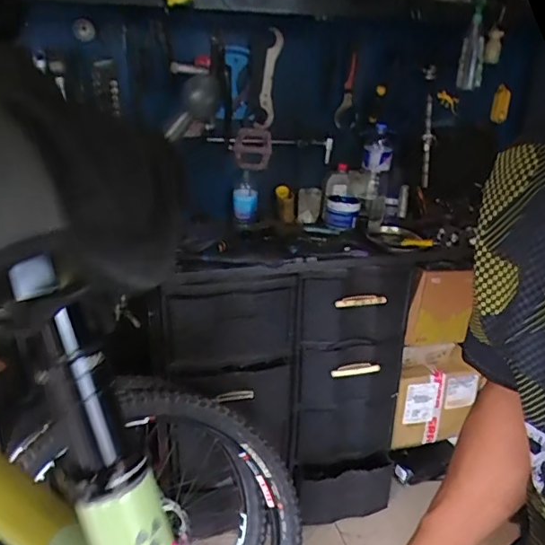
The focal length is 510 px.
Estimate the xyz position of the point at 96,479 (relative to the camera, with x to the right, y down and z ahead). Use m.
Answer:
(-0.086, 0.101, 0.247)

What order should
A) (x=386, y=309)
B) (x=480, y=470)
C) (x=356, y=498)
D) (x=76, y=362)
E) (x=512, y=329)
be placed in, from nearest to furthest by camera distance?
(x=76, y=362)
(x=512, y=329)
(x=480, y=470)
(x=386, y=309)
(x=356, y=498)

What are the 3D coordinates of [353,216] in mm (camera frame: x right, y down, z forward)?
(244, -168, 1533)

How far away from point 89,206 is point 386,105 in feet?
4.71

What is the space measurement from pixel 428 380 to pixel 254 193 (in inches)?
30.48

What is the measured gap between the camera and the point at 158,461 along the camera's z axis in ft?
3.91

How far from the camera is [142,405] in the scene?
1.13 m

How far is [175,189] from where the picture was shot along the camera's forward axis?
26.3 centimetres

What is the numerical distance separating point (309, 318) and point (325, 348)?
107 millimetres

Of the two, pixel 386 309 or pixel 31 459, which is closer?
pixel 31 459

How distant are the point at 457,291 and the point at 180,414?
89.3 centimetres

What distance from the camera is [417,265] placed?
1358 millimetres

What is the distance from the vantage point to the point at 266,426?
1357 mm

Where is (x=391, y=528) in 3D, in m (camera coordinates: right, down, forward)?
(0.357, 0.770, 1.527)

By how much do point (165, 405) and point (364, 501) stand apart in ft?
2.53

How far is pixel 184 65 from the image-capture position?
4.096 feet

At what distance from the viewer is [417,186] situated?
1602 millimetres

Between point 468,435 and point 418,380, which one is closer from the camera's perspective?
point 468,435

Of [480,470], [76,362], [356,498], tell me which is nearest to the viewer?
[76,362]

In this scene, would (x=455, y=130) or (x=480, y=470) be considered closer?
(x=480, y=470)

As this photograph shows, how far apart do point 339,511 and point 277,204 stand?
94.7 centimetres

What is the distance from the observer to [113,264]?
222 millimetres

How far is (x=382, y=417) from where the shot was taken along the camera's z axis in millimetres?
1509
